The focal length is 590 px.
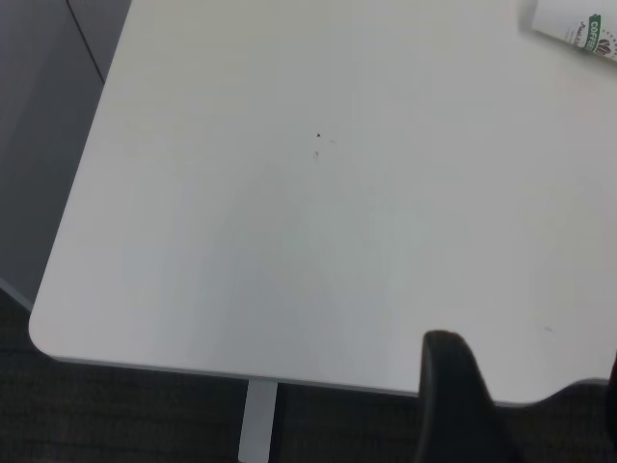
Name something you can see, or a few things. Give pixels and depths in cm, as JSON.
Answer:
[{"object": "white leg", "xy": [257, 424], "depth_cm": 115.8}, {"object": "cup", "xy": [578, 23], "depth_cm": 59.1}]

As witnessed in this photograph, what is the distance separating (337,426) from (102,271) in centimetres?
78.9

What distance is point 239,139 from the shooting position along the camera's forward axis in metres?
0.564

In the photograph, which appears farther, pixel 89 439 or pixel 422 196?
pixel 89 439

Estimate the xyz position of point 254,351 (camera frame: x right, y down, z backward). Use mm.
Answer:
(-48, 91, -477)

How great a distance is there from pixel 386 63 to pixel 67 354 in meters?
0.403

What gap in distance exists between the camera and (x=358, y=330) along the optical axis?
1.588 ft

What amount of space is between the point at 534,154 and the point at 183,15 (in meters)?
0.385

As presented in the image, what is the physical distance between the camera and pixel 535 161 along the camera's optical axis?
1.810 ft

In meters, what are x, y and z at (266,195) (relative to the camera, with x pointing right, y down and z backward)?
(-0.044, -0.040, -0.538)

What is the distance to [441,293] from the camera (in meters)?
0.497

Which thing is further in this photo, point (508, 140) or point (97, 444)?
point (97, 444)

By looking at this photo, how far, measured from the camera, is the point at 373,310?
491 millimetres

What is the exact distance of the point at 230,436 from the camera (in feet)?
3.847

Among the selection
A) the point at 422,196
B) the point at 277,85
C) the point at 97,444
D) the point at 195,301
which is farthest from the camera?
the point at 97,444

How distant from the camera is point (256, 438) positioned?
114.8 cm

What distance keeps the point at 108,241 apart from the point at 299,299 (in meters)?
0.176

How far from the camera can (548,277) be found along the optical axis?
0.503 m
